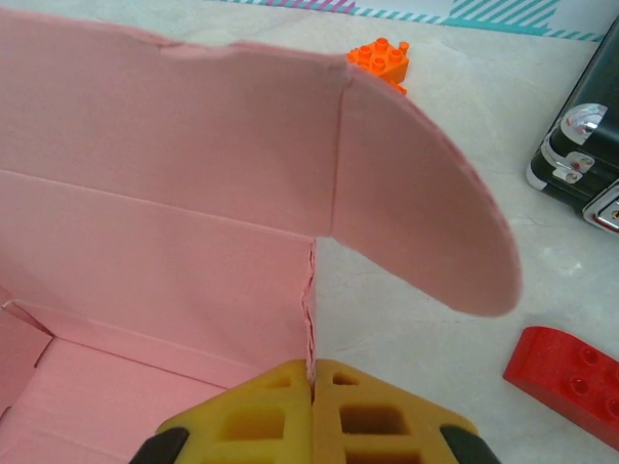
dist the pale marbled tabletop located at column 413, row 324 to the red curved studded brick located at column 572, row 385 - 7.6 centimetres.
the paper box located at column 157, row 190 depth value - 8.9 centimetres.
spatial distance the paper box located at column 157, row 190 to the small orange studded toy plate located at column 383, row 60 - 25.0 centimetres.
the pale marbled tabletop located at column 413, row 324 vs the small orange studded toy plate located at column 383, row 60 nearer - The pale marbled tabletop.
range to the red curved studded brick located at column 572, row 385 - 18.4 centimetres.
camera depth of the point at column 548, row 243 - 24.5 centimetres.
3D dist the point at column 548, row 243 to the point at column 231, row 165 - 23.4 centimetres.
